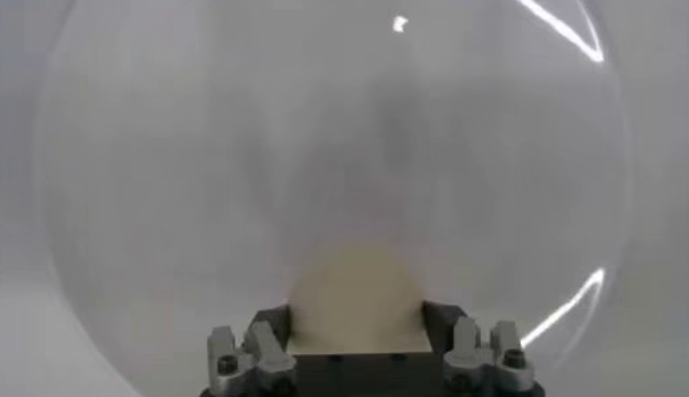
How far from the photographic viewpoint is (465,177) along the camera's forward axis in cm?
25.4

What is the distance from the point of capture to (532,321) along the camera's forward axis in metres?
0.253

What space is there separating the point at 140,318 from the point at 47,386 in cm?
6.9

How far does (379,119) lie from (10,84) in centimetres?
20.8

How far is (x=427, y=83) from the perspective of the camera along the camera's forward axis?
25.4cm

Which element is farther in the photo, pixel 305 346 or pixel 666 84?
pixel 666 84

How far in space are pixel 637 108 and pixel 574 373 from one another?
16.6 cm

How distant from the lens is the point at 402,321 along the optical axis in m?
0.233

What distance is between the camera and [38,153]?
9.09 inches

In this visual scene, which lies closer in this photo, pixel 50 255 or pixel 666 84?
pixel 50 255

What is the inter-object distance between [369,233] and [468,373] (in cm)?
11.5

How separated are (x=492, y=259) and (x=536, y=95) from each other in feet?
0.318

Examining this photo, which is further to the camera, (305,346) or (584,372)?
(584,372)

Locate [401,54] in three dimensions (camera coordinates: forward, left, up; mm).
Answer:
(254, -32, 82)

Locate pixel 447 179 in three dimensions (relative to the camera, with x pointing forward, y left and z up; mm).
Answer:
(254, -60, 11)

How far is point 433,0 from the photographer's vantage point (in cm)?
25.3

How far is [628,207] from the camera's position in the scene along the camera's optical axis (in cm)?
25.6

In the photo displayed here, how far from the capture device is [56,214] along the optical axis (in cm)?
23.0

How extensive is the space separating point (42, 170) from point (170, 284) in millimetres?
87

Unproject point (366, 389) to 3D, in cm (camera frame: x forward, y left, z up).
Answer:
(14.2, -0.7, -6.3)

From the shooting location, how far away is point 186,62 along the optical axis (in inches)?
9.62
